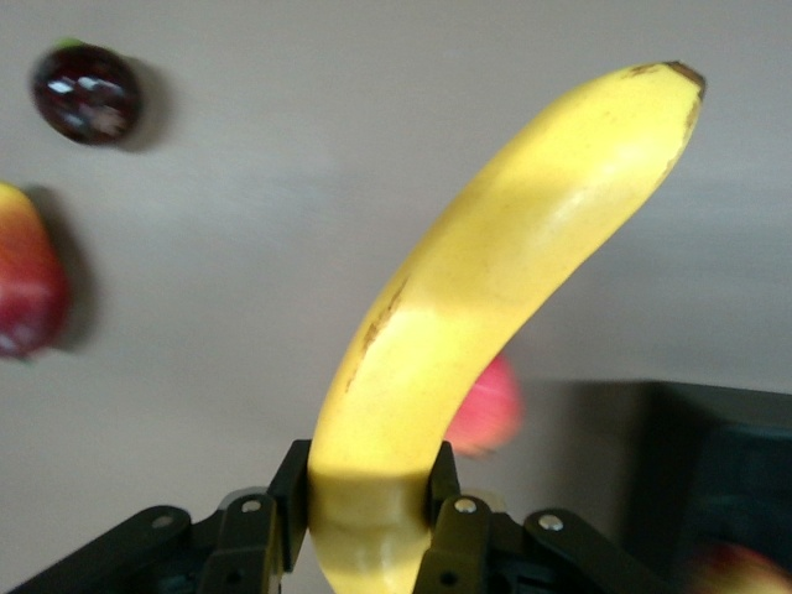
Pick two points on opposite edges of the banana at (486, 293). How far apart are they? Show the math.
Actual size: about 16.0 cm
Edge pixels: (320, 564), (625, 69)
Size in pixels = sqrt((625 - 320)^2 + (564 - 69)^2) = 581 px
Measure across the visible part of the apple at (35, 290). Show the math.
Actual size: about 9.9 cm
Edge pixels: (35, 208), (35, 350)
Size in pixels = 350 - 208 = 142 px
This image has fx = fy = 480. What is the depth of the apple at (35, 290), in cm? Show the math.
Depth = focal length * actual size / size in pixels = 480 * 9.9 / 142 = 33.5 cm
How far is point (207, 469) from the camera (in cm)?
38.1
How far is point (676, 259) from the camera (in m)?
0.338
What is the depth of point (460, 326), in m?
0.121
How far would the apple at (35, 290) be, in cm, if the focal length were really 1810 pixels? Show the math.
Depth = focal length * actual size / size in pixels = 1810 * 9.9 / 142 = 126.2 cm
